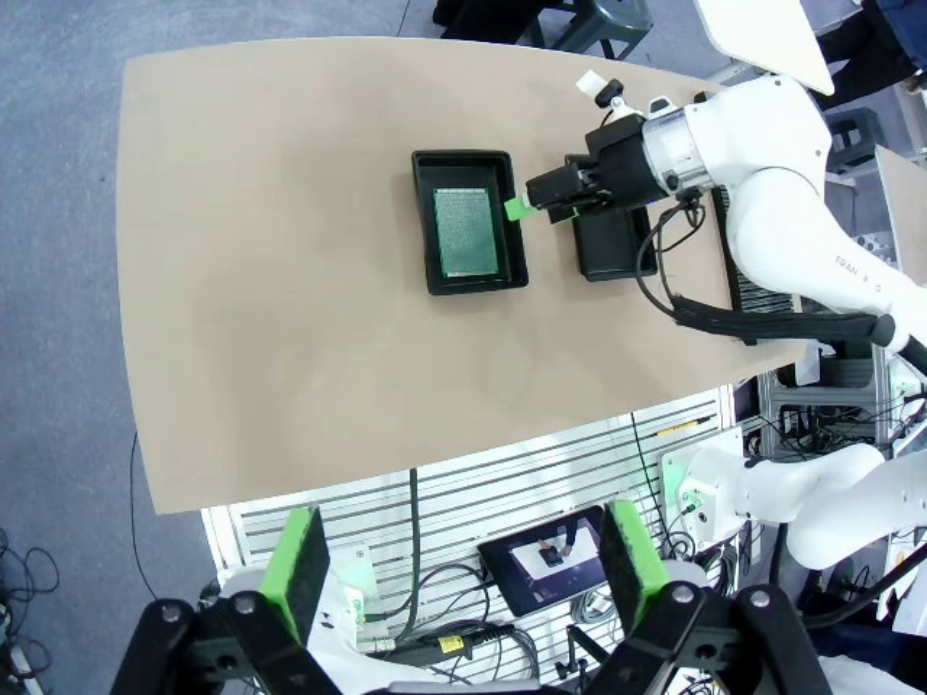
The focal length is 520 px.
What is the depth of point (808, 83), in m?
1.064
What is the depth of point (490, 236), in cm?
69.5
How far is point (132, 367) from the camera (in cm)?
53.0
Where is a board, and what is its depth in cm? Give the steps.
Position in the image: (470, 233)
Edges: (460, 189), (471, 275)
Size in the image = √((471 - 460)² + (275 - 189)²) = 87 px
Actual size ≈ 11.9 cm
Depth = focal length · actual size / size in the image = 520 · 11.9 / 87 = 71.1 cm
